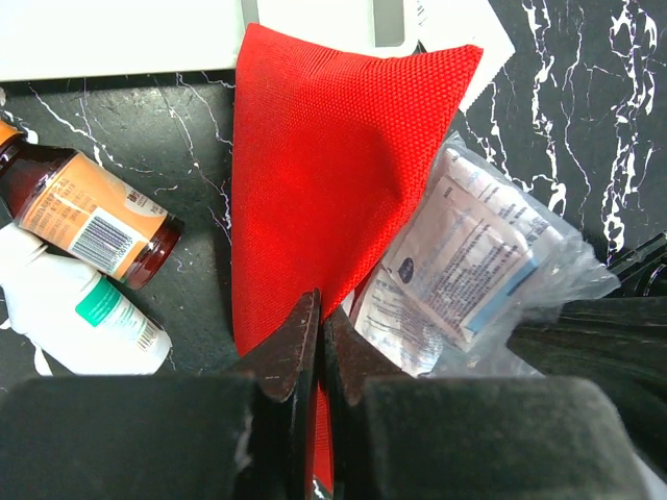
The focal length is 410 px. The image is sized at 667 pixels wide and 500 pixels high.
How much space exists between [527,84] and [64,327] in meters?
0.337

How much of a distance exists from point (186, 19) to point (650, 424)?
25.1cm

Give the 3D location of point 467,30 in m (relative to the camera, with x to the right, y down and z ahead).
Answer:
(0.094, -0.148, 0.270)

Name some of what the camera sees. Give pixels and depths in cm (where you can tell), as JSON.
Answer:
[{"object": "clear plastic packet", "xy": [469, 260]}, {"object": "white bottle", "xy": [78, 313], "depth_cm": 19.3}, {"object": "brown bottle", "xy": [89, 214], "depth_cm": 18.3}]

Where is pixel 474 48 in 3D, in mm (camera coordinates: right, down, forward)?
(35, -48, 95)

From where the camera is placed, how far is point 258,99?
0.151 m

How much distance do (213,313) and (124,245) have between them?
8.5cm

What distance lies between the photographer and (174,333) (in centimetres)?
25.6

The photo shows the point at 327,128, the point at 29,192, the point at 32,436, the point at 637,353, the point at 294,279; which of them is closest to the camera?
the point at 32,436

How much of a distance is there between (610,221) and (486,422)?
1.410ft

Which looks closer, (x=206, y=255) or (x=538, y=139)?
(x=206, y=255)

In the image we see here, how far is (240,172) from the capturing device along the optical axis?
0.540 ft

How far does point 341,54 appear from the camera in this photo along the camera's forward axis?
0.127 meters

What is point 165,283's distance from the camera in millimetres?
246

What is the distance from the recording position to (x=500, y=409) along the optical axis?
0.032 m

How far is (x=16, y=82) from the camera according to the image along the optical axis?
19.4 centimetres

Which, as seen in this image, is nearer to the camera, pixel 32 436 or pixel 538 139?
pixel 32 436

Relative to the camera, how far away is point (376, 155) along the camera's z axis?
111 mm
